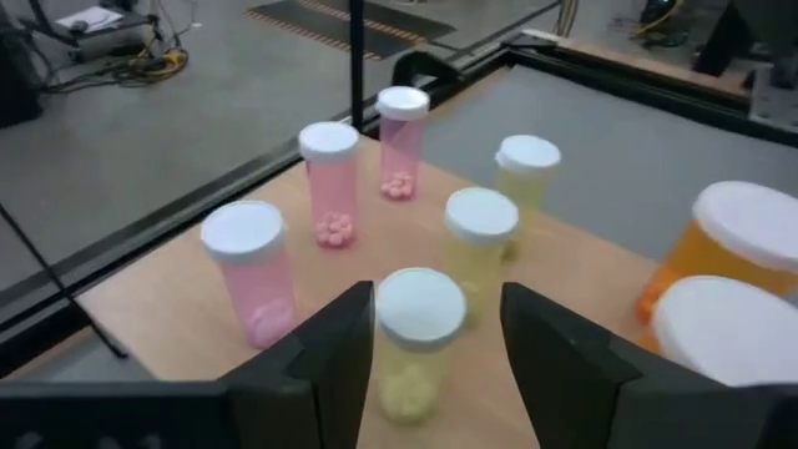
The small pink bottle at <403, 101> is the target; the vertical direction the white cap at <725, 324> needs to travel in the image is up.
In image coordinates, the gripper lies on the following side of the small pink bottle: right.
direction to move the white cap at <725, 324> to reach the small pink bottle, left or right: left
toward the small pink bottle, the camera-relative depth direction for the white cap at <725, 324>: farther
